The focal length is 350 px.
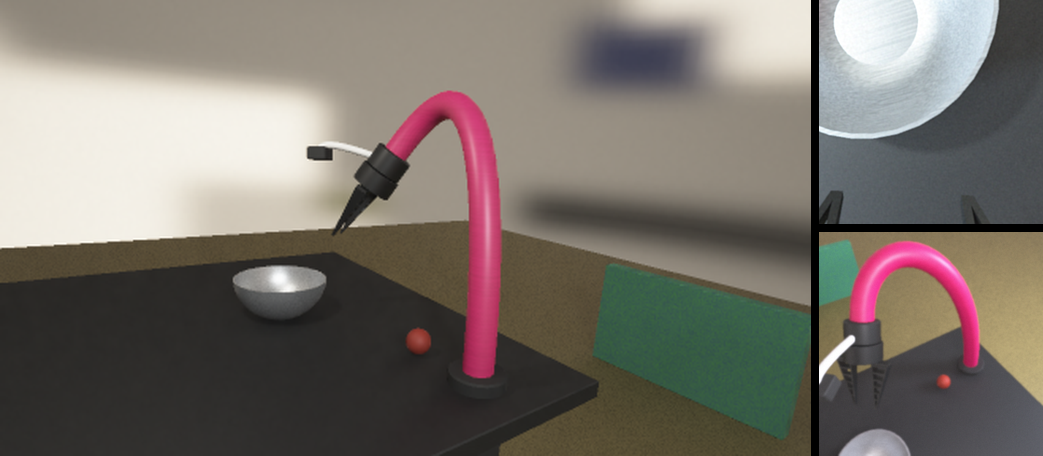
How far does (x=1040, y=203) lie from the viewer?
1.004 feet

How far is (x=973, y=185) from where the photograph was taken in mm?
306

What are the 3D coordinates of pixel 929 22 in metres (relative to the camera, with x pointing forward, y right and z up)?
(0.291, -0.001, 0.073)

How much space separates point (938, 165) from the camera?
0.305 m

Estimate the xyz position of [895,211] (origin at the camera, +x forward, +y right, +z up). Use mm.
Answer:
(308, -31, -87)

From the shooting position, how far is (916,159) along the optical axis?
30.5cm

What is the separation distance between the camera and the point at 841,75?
290 mm

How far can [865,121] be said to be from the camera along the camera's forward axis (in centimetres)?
25.7

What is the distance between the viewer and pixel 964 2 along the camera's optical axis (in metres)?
0.266

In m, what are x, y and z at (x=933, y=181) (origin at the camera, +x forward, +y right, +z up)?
(0.306, 0.002, -0.060)

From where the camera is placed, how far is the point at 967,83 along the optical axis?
0.228 m

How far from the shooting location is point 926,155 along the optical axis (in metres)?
0.305
